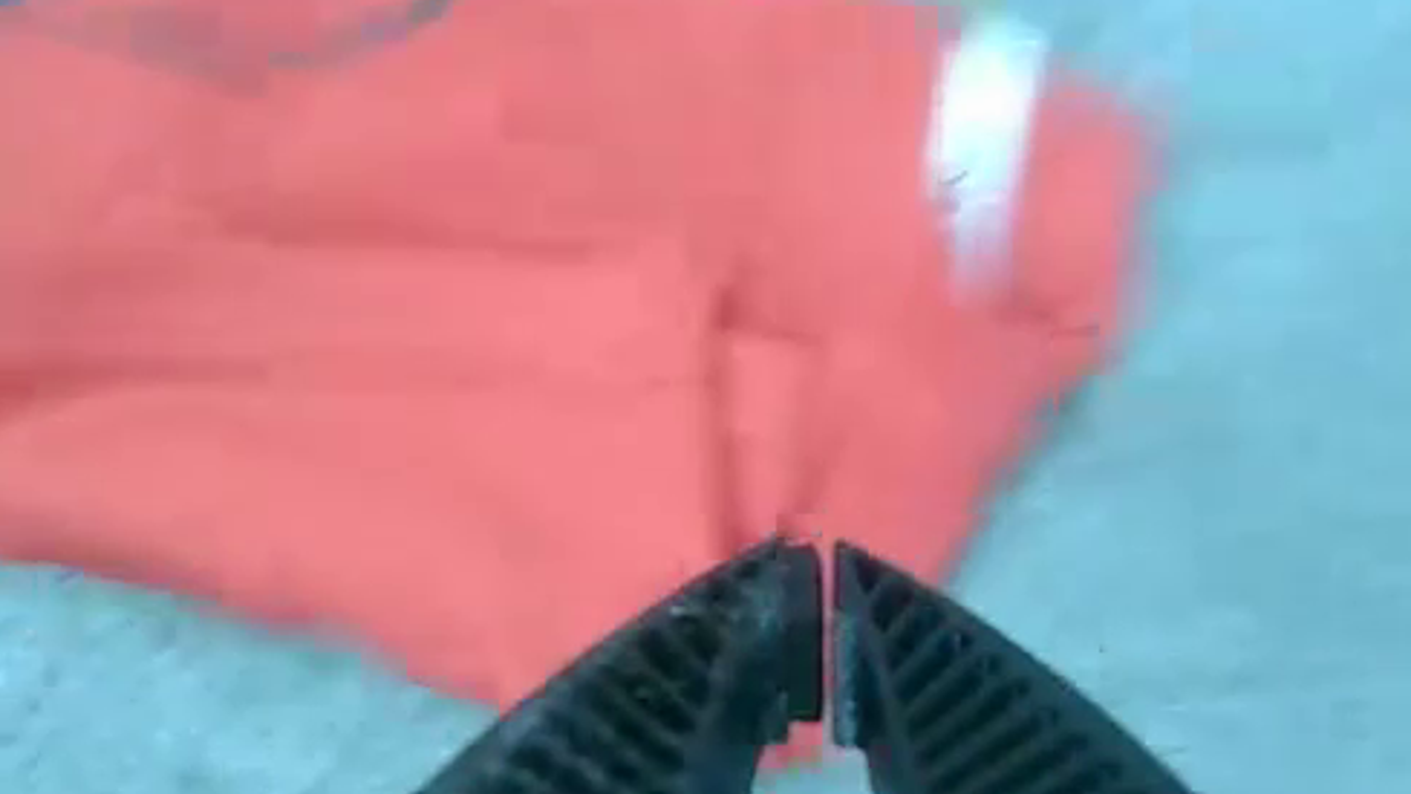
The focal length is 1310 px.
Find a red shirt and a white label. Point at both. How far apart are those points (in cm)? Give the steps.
Red shirt: pixel (543, 336), depth ≈ 21.6 cm
White label: pixel (988, 148), depth ≈ 23.1 cm
Offset across the image ≈ 8.2 cm
Depth offset = 23.1 - 21.6 = 1.5 cm
Straight-line distance = √(offset across the image² + depth offset²) = √(8.2² + 1.5²) = 8.3 cm
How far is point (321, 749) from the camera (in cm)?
21.5
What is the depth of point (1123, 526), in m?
0.248
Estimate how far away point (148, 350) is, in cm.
20.2
